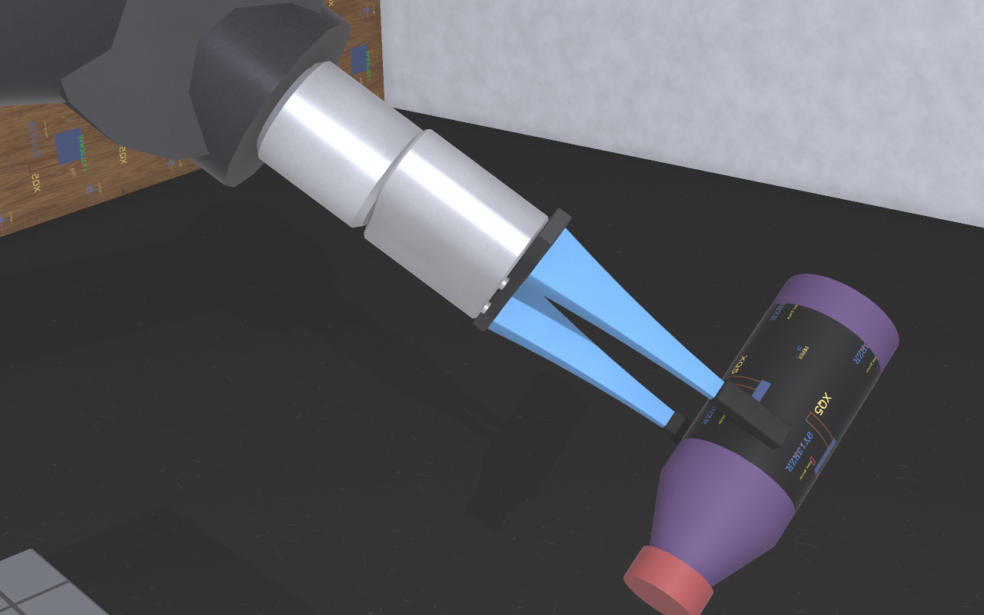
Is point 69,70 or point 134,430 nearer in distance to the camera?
point 69,70

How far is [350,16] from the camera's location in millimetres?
4006

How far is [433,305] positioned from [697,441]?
234.7 centimetres

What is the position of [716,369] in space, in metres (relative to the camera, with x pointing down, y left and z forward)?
(0.111, -0.403, 2.581)

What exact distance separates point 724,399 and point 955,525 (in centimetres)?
172.2

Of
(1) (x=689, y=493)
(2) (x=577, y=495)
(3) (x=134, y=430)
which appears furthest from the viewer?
(3) (x=134, y=430)

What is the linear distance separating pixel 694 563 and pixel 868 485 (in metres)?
1.777

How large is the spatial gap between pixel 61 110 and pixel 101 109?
9.743ft

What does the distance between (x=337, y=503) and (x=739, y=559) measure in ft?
5.596

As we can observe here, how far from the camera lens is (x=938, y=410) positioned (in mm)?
2426

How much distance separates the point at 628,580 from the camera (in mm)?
520

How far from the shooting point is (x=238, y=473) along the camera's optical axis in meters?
2.266

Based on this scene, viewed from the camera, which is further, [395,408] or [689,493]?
[395,408]

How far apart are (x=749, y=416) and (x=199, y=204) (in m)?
3.052

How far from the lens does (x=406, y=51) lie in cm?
409.2

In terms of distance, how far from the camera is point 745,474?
0.511 m

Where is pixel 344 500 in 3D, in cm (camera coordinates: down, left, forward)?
(29.4, 22.5, 218.5)

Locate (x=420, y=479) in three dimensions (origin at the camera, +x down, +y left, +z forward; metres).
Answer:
(0.268, 0.112, 2.241)

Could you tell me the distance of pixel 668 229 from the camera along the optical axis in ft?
10.620

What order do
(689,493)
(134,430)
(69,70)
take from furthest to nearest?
(134,430) > (689,493) > (69,70)

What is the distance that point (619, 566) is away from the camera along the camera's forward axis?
6.601 ft

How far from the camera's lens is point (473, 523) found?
212.2 centimetres
